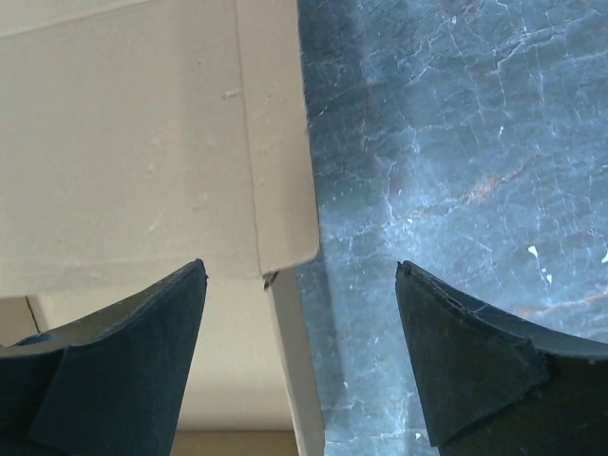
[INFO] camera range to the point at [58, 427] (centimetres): 6
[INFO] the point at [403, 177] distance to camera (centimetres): 25
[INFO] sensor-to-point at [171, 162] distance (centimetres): 23
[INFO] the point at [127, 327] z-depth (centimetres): 8
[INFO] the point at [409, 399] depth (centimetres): 31
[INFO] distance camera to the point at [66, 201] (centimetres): 25
